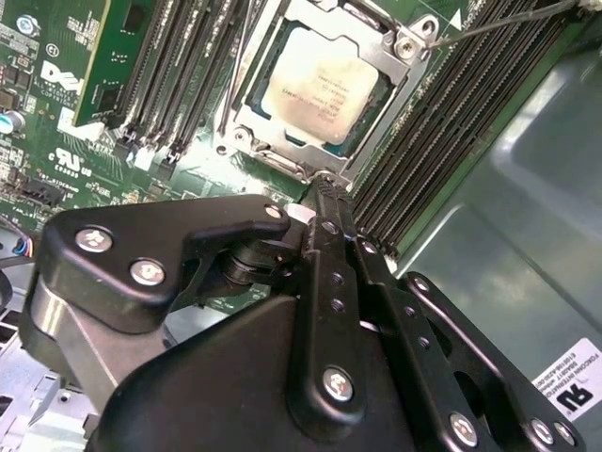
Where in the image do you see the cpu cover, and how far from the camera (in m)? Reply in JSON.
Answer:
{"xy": [246, 118], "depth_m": 0.172}

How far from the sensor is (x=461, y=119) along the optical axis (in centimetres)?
18.1

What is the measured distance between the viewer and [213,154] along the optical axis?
186 millimetres

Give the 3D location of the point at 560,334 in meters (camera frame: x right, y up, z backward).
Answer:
(0.087, -0.037, -0.123)

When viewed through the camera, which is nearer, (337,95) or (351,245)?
(351,245)

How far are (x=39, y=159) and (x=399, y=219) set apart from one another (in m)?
0.19

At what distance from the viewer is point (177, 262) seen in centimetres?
7.5

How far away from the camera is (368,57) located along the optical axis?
0.16 metres

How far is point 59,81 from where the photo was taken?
0.17 metres

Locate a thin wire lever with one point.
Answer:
(489, 26)

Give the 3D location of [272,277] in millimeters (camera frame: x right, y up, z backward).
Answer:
(-8, -16, -113)

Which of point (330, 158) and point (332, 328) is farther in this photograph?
point (330, 158)

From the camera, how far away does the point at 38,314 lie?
0.232ft

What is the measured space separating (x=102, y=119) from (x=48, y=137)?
41 millimetres

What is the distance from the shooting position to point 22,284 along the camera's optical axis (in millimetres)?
236

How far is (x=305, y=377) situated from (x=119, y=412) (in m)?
0.03

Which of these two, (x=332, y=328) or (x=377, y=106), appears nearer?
(x=332, y=328)

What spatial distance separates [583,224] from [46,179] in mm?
238

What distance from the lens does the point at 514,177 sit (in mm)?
172
